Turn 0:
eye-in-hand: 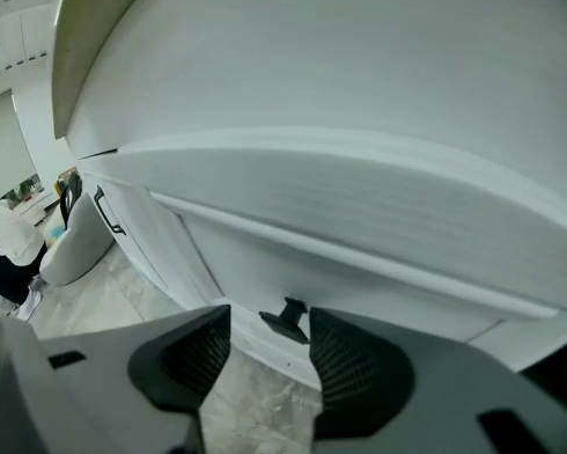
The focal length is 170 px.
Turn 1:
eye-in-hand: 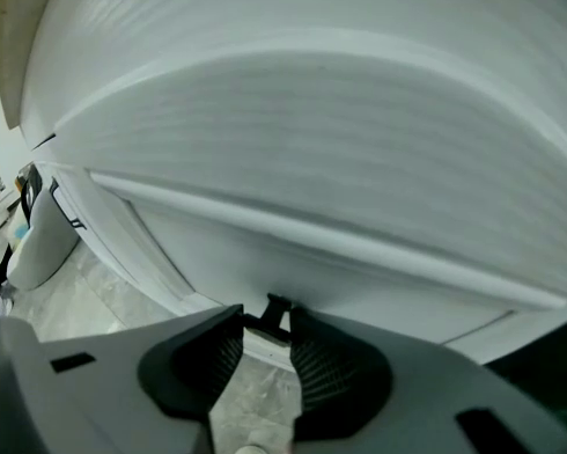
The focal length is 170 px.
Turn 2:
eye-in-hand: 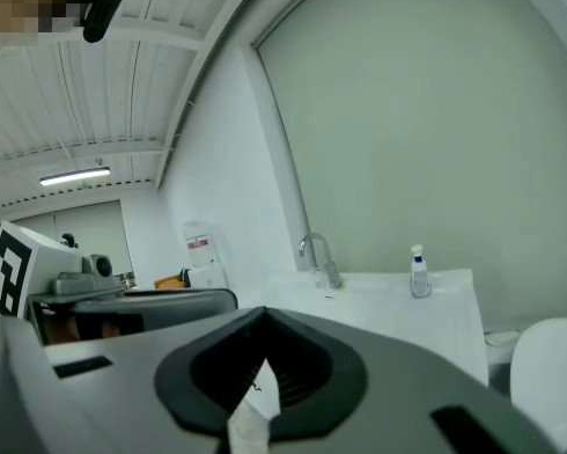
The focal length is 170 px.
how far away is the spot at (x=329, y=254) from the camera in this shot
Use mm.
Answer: 698 millimeters.
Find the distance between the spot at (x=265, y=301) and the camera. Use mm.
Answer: I'd say 795 millimeters.
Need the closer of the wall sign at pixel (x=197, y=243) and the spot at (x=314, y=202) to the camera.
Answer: Looks like the spot at (x=314, y=202).
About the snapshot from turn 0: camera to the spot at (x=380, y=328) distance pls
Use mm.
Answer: Maybe 57 millimeters.
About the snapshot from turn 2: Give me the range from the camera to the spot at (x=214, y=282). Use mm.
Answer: Looks like 1509 millimeters.
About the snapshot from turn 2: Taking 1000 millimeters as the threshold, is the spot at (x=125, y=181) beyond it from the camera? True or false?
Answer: true
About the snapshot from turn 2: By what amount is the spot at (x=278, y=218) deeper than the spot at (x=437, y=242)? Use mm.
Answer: It's 379 millimeters farther away.
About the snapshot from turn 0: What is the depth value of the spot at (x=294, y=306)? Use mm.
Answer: Its depth is about 113 millimeters.
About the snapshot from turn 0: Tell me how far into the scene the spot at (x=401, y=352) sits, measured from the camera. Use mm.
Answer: It's about 43 millimeters away.
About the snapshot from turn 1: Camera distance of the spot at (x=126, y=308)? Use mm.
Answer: It's 497 millimeters away.
